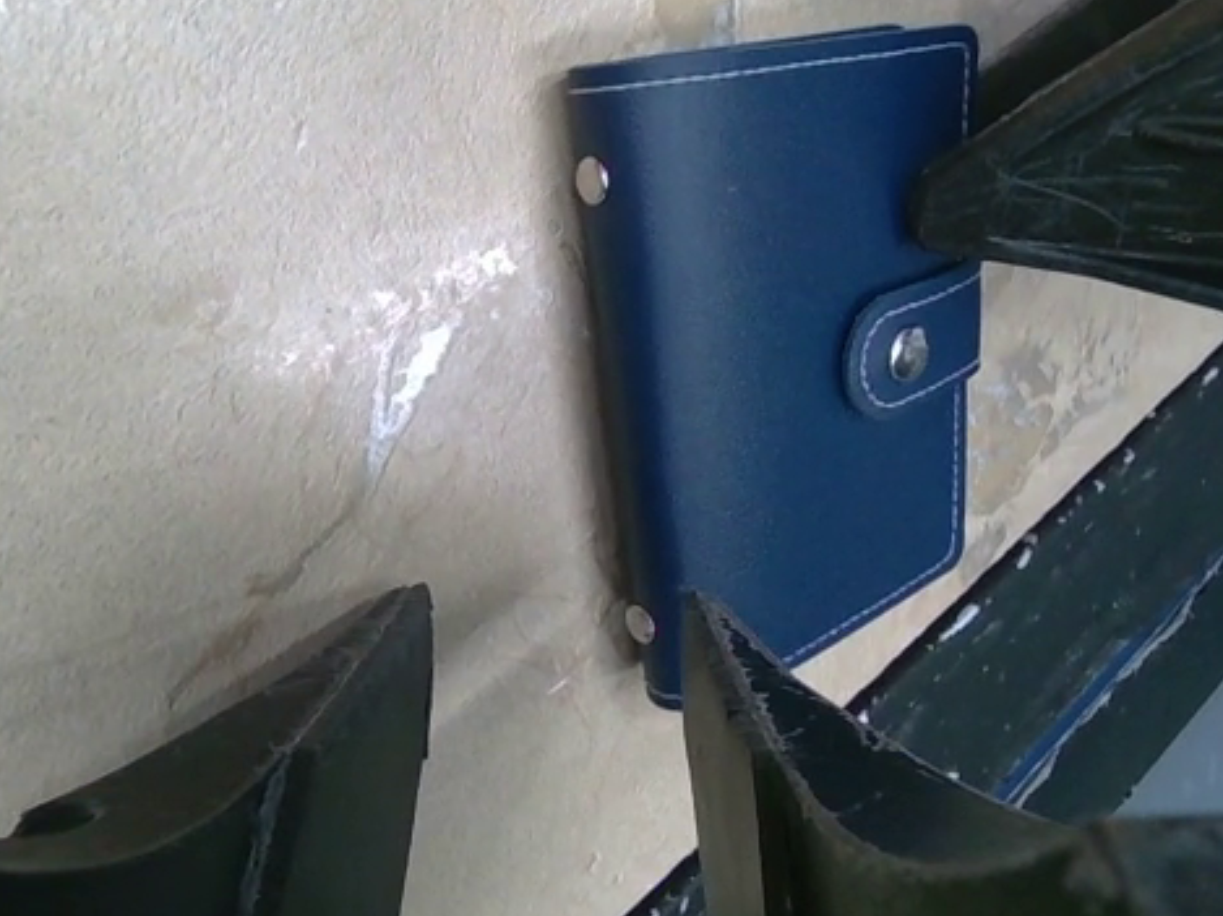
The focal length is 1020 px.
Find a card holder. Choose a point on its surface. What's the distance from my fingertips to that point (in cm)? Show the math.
Where the fingertips would meet: pixel (552, 615), depth: about 14.8 cm
Card holder: pixel (786, 348), depth: about 16.1 cm
Forward = object depth - fingertip depth = 16.1 - 14.8 = 1.3 cm
Right of the fingertips: about 3.6 cm
Down from the fingertips: about -4.0 cm
Distance = sqrt(forward^2 + right^2 + down^2) = sqrt(1.3^2 + 3.6^2 + (-4.0)^2) = 5.5 cm
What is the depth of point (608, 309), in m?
0.152
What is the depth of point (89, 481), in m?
0.123
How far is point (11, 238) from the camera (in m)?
0.112
